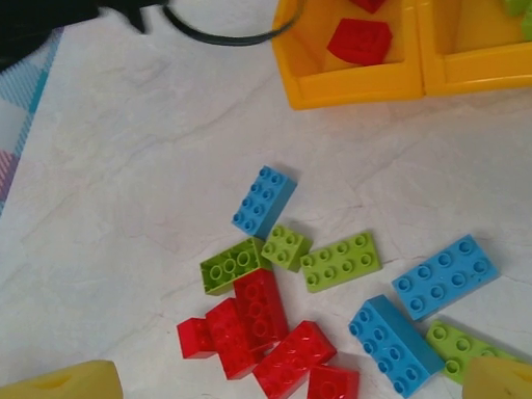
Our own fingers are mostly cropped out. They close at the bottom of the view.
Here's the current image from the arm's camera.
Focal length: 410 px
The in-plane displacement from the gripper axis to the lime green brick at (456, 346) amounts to 11.2 cm right and 11.7 cm down.
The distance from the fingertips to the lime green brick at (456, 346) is 21.3 cm.
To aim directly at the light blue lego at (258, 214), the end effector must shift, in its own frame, down.
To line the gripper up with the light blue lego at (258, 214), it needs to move 2.6 cm left.
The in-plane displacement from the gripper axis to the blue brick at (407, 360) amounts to 7.9 cm right and 12.4 cm down.
